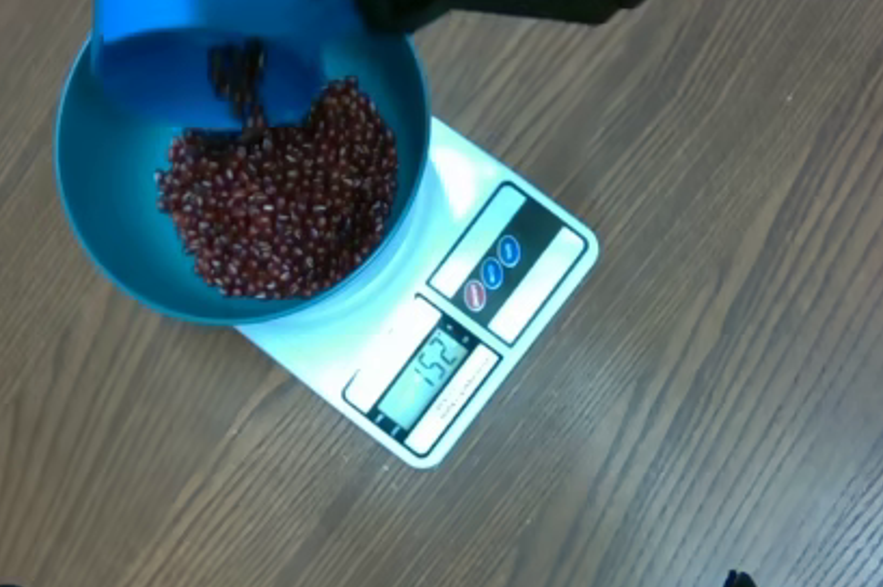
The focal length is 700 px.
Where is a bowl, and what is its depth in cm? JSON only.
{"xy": [109, 141], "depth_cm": 33.5}
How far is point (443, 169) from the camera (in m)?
0.363
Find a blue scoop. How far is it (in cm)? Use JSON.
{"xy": [156, 24], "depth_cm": 22.5}
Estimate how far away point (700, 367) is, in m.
0.359
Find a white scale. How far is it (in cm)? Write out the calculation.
Position in the image: (406, 348)
Edge pixels: (332, 405), (515, 172)
Apparent span = sqrt((515 - 332)**2 + (405 - 172)**2) = 296 px
Actual span ~ 15.3 cm
Depth = focal length * actual span / apparent span = 700 * 15.3 / 296 = 36.2 cm
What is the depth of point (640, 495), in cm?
35.9
